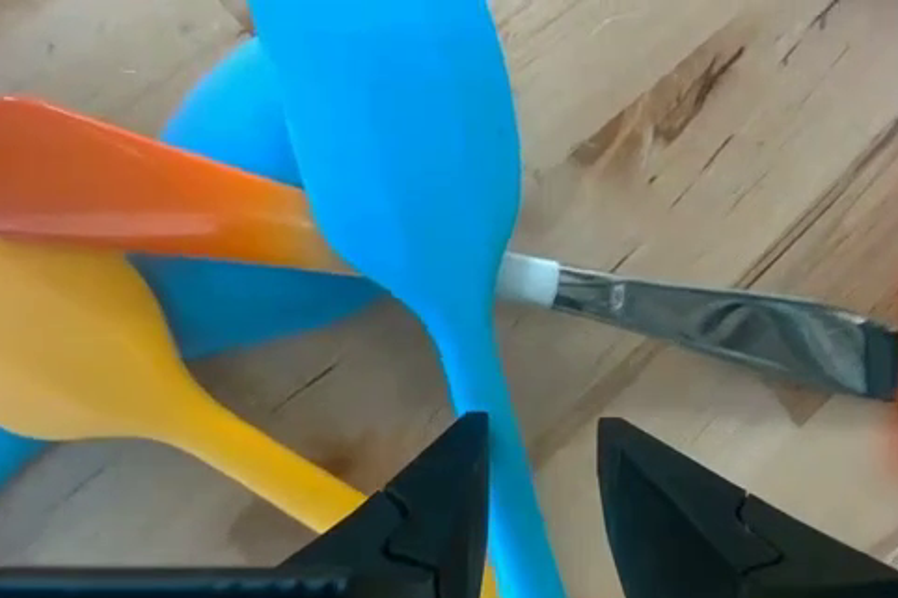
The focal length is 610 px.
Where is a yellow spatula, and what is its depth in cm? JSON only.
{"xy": [23, 323], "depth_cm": 10.1}
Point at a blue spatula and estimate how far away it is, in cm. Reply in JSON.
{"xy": [392, 67], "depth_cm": 9.8}
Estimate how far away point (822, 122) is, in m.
0.147
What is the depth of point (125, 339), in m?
0.106
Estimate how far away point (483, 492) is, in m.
0.094
